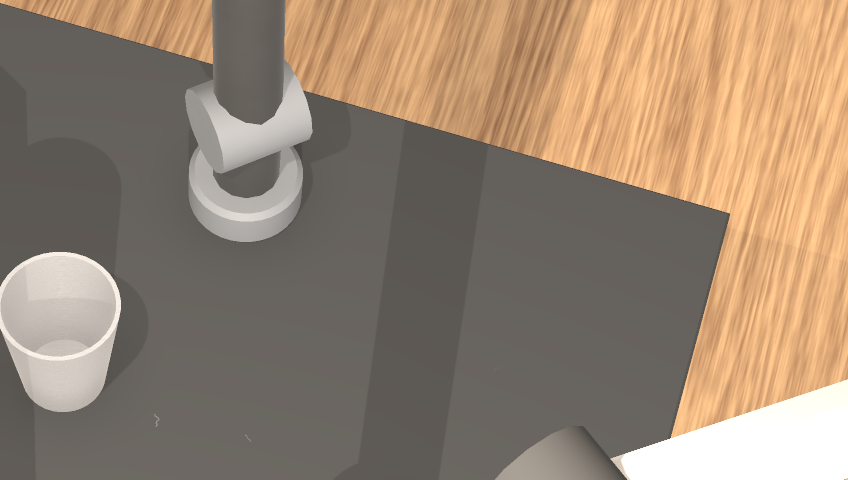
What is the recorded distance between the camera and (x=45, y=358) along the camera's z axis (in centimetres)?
159.5

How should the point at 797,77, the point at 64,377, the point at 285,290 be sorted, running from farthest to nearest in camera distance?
the point at 797,77
the point at 285,290
the point at 64,377

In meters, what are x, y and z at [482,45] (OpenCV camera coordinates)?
(0.065, -0.215, 2.863)

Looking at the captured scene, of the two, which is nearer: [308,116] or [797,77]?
[308,116]

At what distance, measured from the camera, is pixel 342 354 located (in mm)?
1720

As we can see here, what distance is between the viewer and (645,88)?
2.85m

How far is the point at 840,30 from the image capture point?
2915mm

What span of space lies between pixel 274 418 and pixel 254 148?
0.18 metres

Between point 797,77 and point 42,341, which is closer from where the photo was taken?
point 42,341

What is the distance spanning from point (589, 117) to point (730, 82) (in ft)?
0.55

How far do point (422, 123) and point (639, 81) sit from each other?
0.25m

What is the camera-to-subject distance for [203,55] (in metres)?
2.83

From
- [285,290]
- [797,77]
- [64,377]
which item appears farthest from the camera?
[797,77]

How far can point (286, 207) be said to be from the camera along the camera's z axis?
1738 millimetres

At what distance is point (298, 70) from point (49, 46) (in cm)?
101.0

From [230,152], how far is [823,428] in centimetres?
57.8

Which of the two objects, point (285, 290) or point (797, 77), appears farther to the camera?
point (797, 77)

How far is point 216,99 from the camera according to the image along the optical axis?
165.7 cm

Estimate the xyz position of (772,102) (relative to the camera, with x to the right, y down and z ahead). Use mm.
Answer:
(385, -152, 2857)

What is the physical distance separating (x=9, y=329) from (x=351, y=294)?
24.0 cm

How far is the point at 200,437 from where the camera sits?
168.1 centimetres

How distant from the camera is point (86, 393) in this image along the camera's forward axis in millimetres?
1664

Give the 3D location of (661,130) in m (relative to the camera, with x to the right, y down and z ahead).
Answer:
(0.260, -0.120, 2.826)
